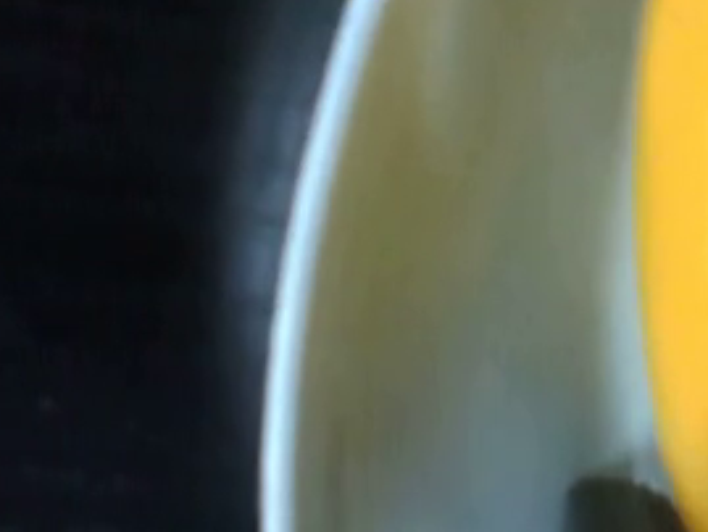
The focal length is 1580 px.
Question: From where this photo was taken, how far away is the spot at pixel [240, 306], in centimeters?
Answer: 10.8cm.

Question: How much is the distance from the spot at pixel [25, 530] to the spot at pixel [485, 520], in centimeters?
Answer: 3.2cm.

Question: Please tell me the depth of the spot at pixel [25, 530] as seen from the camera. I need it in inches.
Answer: 4.4in.

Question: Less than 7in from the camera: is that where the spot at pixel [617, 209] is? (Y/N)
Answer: Y.

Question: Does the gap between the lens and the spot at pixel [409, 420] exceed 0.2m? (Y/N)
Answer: N.

